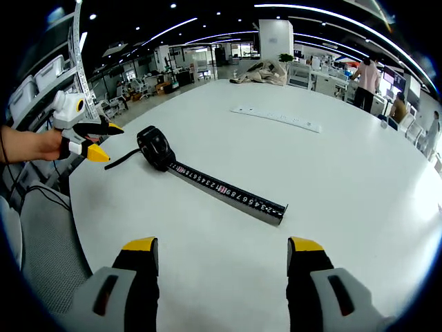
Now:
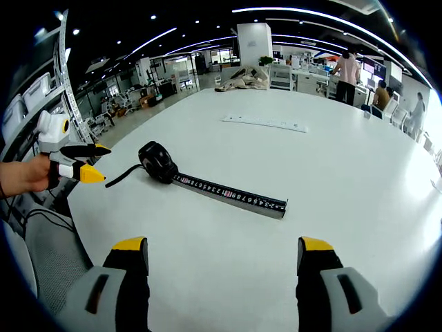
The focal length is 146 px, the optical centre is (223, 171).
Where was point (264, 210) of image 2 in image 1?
[260, 213]
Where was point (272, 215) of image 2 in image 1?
[268, 220]
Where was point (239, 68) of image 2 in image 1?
[257, 62]
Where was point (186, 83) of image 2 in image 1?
[204, 73]
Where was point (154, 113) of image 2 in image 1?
[167, 99]
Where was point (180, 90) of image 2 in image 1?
[198, 79]
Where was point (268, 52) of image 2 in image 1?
[289, 50]
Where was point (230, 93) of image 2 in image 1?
[245, 86]
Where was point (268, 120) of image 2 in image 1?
[281, 115]
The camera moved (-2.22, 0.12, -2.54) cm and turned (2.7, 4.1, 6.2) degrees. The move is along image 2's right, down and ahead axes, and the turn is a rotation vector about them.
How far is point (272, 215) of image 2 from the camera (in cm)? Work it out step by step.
Match in image 1: (268, 220)
Lens distortion: small
Without the rotation = (268, 220) rotated by (-2.7, -4.1, -6.2) degrees = (263, 222)
Parallax in x = 263 − 272 = -9 px, too small to triangulate
Depth ≈ 22.0 cm
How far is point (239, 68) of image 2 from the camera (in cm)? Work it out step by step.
Match in image 1: (257, 62)
Lens distortion: too large to triangulate
Depth ≈ 101.3 cm
